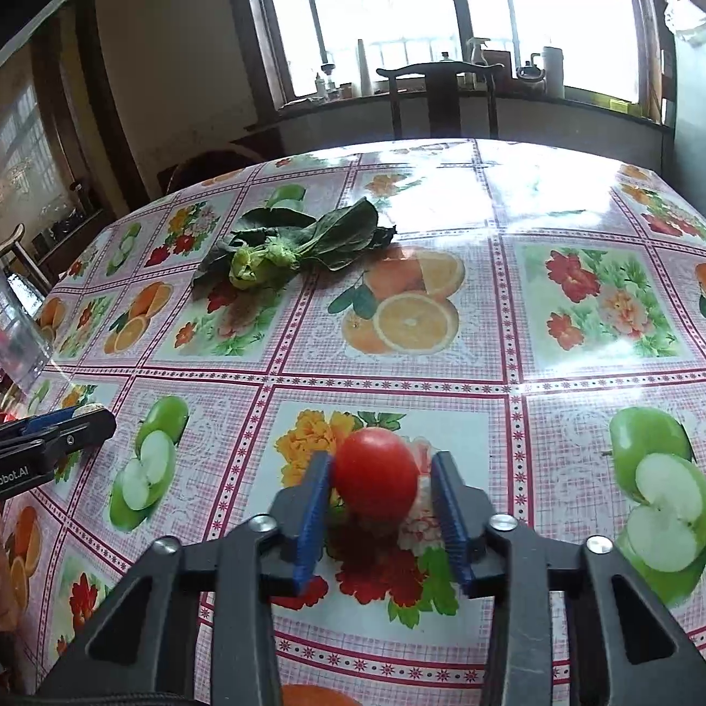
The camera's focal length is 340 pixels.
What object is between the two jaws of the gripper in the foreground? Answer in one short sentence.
A round red tomato is between the jaws.

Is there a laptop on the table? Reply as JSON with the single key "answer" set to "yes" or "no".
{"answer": "no"}

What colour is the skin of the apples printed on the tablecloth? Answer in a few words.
Green

Find the true width of the tomato at <377, 478>. (in centimeters) Just the number.
3

What depth would a depth sensor at the camera report for the tomato at <377, 478> (centimeters)? Just the number.
11

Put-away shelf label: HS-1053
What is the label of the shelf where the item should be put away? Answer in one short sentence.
The put-away shelf label is HS-1053.

